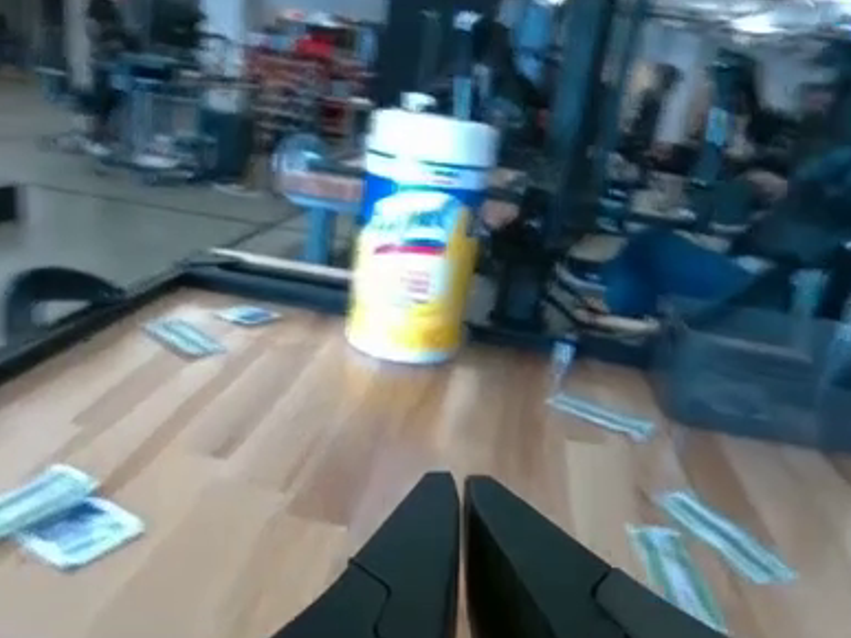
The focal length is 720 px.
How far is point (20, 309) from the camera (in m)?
0.624
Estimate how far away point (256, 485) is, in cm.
43.9
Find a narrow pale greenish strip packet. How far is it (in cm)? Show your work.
Pixel: (715, 529)
Edge pixels: (665, 493), (783, 582)
Size in the image = √((783 − 665)² + (582 − 493)²) = 148 px
True size ≈ 9.4 cm
Distance from the camera = focal length × true size / size in the image = 720 × 9.4 / 148 = 45.7 cm
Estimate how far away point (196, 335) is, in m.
0.640
